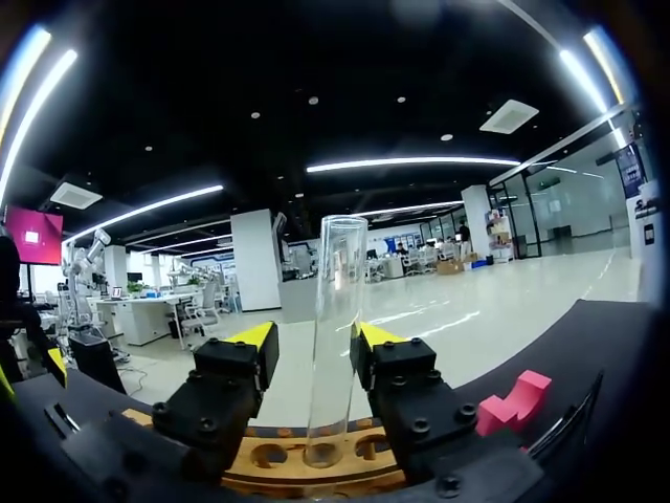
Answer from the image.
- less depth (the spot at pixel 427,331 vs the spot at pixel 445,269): the spot at pixel 427,331
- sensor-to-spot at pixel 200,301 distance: 3.0 m
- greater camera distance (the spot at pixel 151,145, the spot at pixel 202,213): the spot at pixel 202,213
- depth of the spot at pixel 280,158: 3.2 m
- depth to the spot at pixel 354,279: 0.1 m
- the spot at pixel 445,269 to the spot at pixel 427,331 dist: 4.0 m
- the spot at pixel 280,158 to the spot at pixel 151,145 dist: 2.0 m
